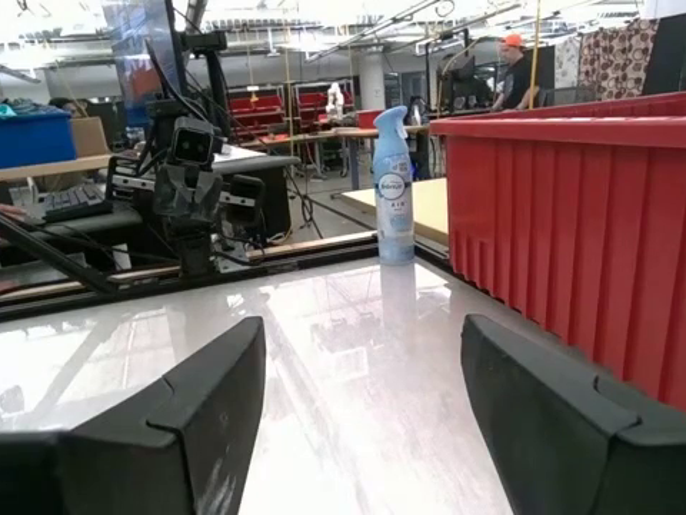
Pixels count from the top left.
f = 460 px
distance camera to pixel [32, 25]: 416.6 cm
distance camera to pixel [117, 293]: 70.5 cm
distance camera to pixel [388, 30]: 539.3 cm
distance camera to pixel [57, 409]: 40.9 cm
distance camera to pixel [325, 308]: 58.6 cm
